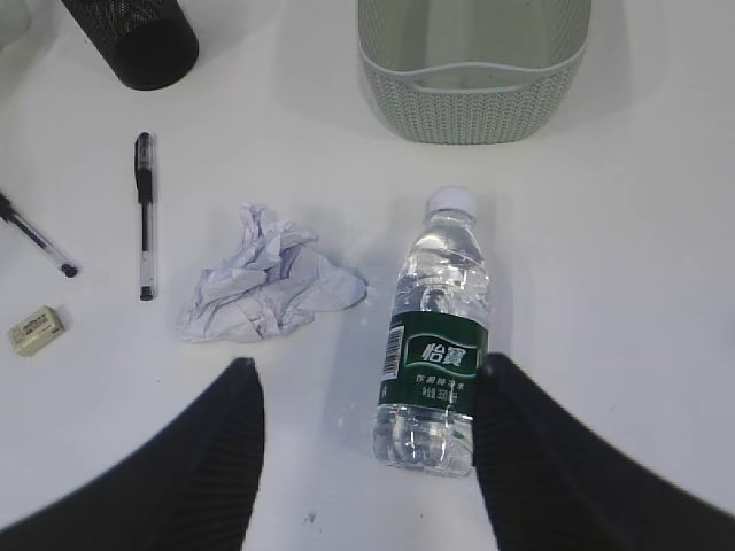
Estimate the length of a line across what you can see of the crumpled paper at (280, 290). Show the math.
Actual size ≈ 8.6 cm
Endpoints: (247, 343), (315, 235)
Apparent size = √((315 - 247)² + (343 - 235)²) = 128 px
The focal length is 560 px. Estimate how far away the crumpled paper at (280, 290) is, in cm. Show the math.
Distance = focal length · actual size / apparent size = 560 · 8.6 / 128 = 37.6 cm
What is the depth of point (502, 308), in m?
0.378
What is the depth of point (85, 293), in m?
0.426
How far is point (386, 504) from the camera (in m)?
0.337
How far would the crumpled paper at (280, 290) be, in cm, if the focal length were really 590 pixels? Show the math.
Distance = focal length · actual size / apparent size = 590 · 8.6 / 128 = 39.6 cm
